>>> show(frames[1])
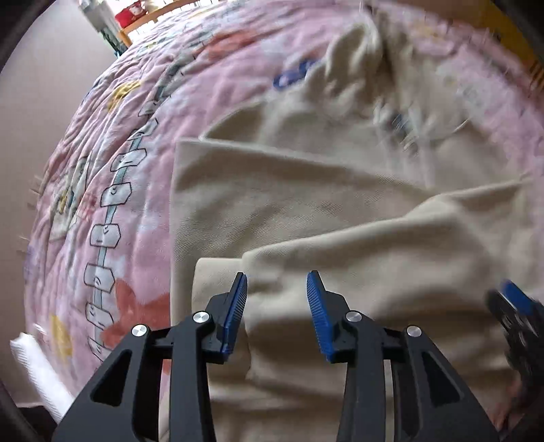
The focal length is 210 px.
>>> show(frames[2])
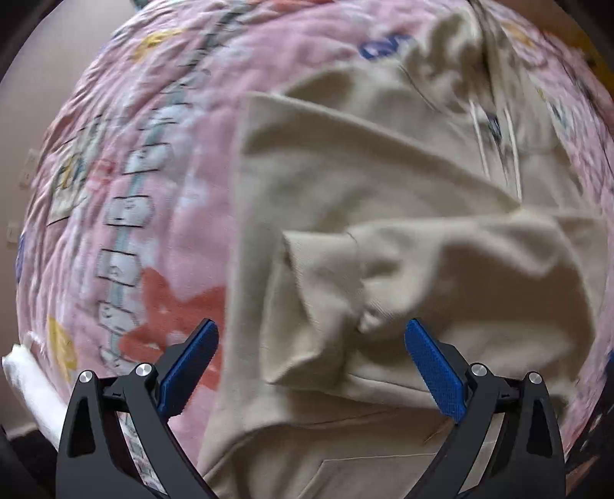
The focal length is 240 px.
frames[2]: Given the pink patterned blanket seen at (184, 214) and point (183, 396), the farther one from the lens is the pink patterned blanket seen at (184, 214).
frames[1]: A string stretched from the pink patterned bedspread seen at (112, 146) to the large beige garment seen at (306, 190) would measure 36.6 centimetres.
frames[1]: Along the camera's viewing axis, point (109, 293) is 21.7 centimetres out.
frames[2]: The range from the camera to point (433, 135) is 19.1 centimetres.
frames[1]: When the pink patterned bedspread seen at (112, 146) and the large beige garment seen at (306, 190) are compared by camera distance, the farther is the pink patterned bedspread.
